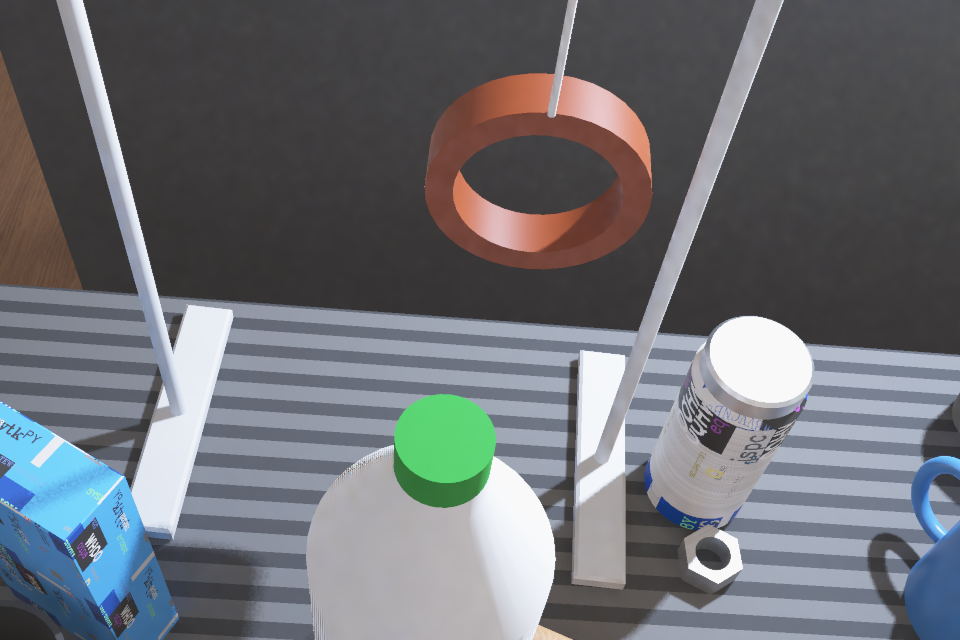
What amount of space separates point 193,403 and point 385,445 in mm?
120

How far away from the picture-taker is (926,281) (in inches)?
41.31

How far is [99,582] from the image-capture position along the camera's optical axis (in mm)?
481

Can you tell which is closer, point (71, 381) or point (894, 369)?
point (71, 381)

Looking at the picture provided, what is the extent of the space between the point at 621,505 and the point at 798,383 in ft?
0.486

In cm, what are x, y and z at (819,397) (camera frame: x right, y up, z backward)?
(22.7, -5.2, -71.5)

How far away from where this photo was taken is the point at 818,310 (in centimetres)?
109.2

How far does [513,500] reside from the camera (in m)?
0.353

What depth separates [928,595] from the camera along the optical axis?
0.606m

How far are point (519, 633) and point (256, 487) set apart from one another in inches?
12.44

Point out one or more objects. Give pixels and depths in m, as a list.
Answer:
- nut [719,547]: 0.634 m
- jar [728,421]: 0.549 m

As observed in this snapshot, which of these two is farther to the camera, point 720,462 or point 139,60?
point 139,60

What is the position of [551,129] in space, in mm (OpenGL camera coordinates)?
(30, 79, -445)

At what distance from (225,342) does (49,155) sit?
0.364 m

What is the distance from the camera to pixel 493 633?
1.159ft

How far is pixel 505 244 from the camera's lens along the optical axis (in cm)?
50.9

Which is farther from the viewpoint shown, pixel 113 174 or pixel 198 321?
pixel 198 321

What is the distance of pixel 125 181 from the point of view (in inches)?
19.27
